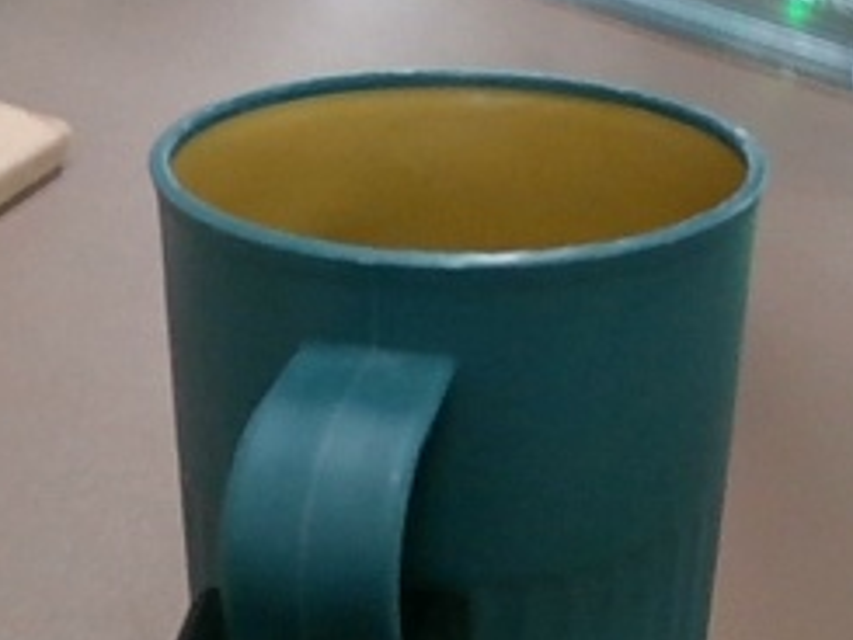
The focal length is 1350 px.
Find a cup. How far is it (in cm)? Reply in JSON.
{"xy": [457, 286], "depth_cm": 13.7}
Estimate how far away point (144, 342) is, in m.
0.429
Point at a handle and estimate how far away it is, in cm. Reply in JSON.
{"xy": [342, 422], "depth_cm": 13.1}
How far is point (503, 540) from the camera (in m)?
0.145
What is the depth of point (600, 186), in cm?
19.2
